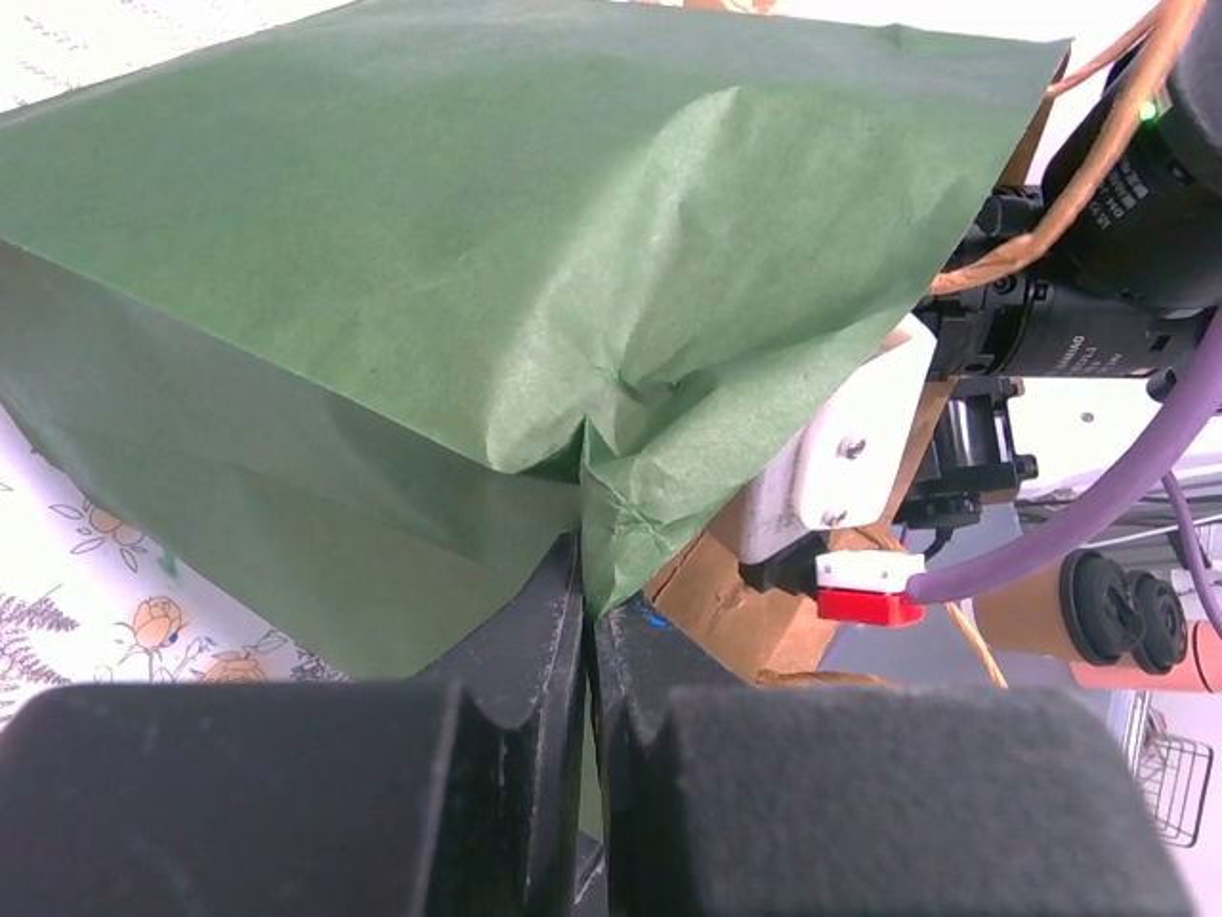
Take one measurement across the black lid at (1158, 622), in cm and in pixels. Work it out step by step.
Real size ≈ 7.9 cm
Endpoints: (1156, 578), (1161, 673)
Size in the image = √((1161 - 1156)² + (673 - 578)²) = 95 px
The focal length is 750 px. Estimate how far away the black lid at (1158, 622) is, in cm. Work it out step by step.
Depth = focal length · real size / size in the image = 750 · 7.9 / 95 = 62.4 cm
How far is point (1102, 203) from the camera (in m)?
0.17
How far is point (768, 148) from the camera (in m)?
0.14
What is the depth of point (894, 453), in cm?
15.7
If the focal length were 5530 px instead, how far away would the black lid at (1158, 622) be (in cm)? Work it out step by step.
Depth = focal length · real size / size in the image = 5530 · 7.9 / 95 = 459.9 cm
